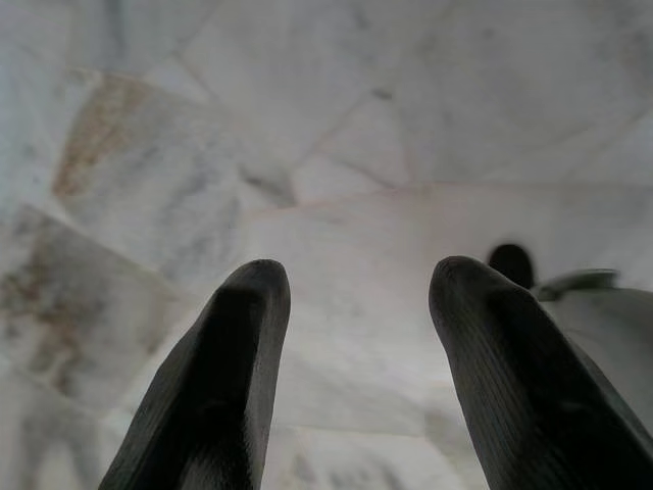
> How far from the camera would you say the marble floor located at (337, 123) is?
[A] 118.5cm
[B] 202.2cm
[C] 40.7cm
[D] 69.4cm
[D] 69.4cm
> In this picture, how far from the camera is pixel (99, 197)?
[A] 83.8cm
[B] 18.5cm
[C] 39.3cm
[A] 83.8cm
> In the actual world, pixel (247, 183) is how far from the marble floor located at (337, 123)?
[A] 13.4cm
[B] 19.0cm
[B] 19.0cm
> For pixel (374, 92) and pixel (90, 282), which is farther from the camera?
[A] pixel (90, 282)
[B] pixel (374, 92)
[A] pixel (90, 282)
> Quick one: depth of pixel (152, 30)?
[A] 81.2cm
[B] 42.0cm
[A] 81.2cm
